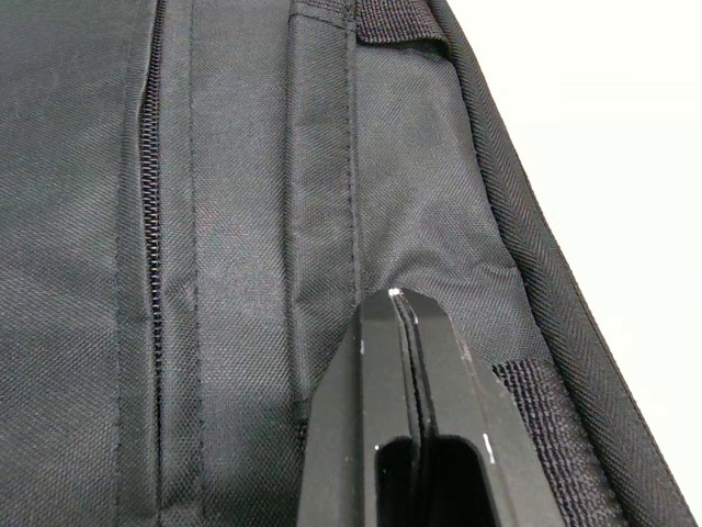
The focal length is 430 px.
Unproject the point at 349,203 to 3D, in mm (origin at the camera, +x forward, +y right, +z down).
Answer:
(111, 0, -15)

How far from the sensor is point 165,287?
9.5cm

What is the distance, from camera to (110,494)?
81 millimetres

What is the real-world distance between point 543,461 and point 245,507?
0.190 feet

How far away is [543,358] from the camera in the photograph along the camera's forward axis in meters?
0.10

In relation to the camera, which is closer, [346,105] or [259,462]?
[259,462]

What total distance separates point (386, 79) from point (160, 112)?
0.217 feet

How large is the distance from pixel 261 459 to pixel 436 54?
4.95 inches

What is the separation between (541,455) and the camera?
84 millimetres

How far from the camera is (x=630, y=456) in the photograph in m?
0.08

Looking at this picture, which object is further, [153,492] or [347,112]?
[347,112]

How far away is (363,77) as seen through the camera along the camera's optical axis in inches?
5.14

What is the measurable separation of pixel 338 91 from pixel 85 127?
0.07 meters

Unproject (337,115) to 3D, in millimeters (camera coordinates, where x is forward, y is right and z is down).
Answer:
(123, -4, -42)

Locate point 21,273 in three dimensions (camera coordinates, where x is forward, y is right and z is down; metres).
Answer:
(0.098, -0.076, 0.003)

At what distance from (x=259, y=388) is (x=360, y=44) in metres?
0.11

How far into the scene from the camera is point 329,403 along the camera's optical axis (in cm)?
6.5

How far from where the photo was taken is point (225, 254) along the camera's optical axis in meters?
0.10

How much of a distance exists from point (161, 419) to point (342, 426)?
44mm

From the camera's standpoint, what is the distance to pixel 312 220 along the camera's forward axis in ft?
0.34

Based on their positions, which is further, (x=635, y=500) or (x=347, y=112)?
(x=347, y=112)
